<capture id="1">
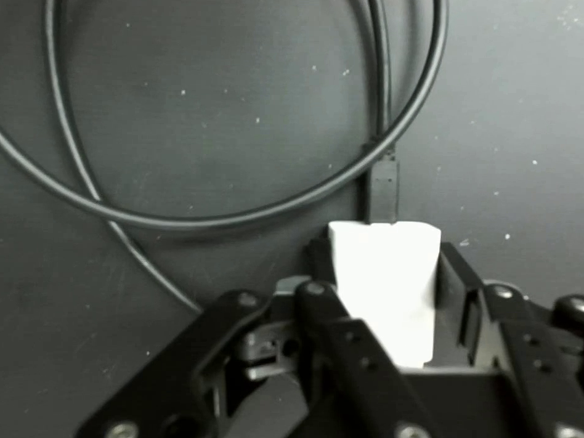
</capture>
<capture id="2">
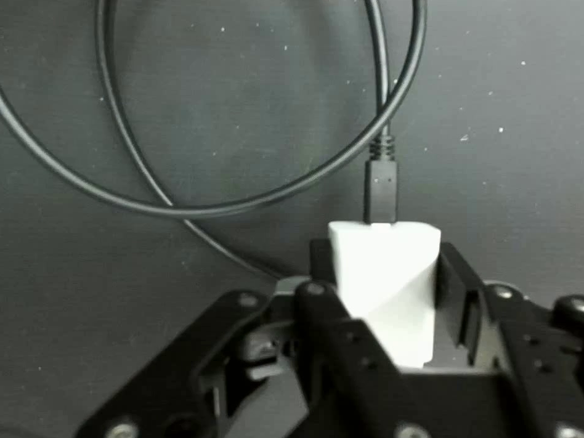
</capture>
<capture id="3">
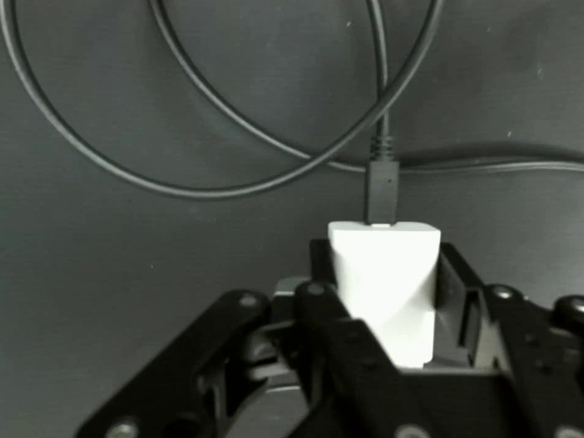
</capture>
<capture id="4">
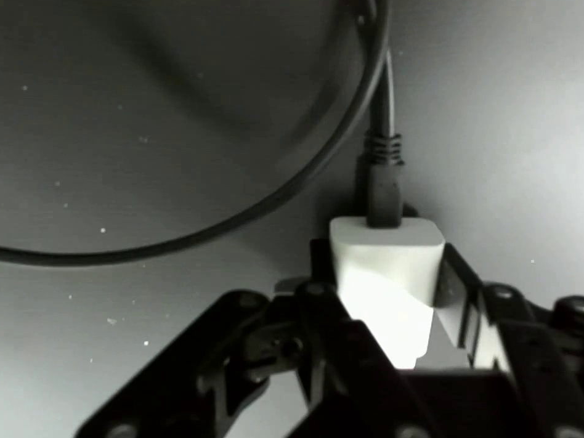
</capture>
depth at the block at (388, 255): 0.147 m
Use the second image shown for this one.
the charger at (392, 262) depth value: 0.151 m
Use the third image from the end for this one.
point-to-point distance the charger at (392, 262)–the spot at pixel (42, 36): 0.184 m
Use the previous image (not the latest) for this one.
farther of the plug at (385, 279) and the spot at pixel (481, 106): The spot at pixel (481, 106)
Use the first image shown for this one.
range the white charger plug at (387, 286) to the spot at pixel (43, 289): 0.133 m
